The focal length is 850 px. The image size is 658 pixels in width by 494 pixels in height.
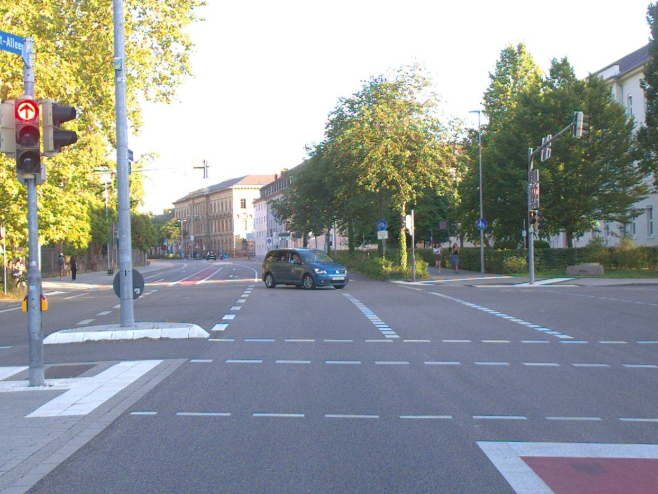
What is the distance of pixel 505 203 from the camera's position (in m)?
50.1

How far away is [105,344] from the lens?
14.8 m

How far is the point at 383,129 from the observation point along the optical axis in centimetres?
4312

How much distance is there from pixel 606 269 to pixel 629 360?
32.2m

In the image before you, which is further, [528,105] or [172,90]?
[528,105]

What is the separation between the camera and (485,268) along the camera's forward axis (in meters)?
48.1

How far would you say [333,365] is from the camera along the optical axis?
38.3 ft

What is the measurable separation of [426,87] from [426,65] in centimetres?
133

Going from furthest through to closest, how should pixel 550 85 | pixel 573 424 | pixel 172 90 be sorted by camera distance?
1. pixel 550 85
2. pixel 172 90
3. pixel 573 424

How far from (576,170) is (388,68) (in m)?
11.2

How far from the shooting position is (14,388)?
9784 millimetres

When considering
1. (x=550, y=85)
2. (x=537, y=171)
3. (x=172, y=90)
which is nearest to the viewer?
(x=172, y=90)

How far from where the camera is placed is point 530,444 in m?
6.90

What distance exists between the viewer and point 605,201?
4420 centimetres

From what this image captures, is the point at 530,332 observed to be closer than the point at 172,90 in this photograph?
Yes

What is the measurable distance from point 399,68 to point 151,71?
13.0 m

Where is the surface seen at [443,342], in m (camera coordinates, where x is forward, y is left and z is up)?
(14.66, -1.96, -1.56)

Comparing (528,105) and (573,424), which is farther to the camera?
(528,105)

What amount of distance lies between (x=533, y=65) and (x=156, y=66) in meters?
26.3

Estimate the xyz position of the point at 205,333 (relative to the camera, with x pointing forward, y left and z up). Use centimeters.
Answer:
(1531, 222, -148)

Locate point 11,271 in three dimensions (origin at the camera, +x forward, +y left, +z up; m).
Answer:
(39.68, 14.80, -1.10)

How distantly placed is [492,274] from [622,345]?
3049 centimetres

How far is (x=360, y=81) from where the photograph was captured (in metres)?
49.9
